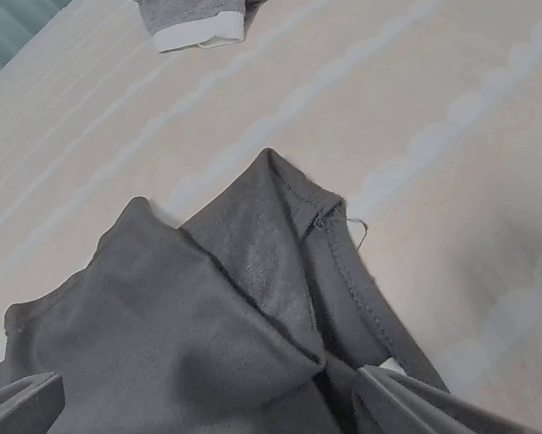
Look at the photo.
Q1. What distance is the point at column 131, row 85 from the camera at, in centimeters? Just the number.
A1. 28.1

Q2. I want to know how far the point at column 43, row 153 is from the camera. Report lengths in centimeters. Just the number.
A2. 29.8

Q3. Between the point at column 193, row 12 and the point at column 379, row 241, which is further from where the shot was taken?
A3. point at column 193, row 12

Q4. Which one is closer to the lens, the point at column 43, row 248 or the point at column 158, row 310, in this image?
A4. point at column 158, row 310

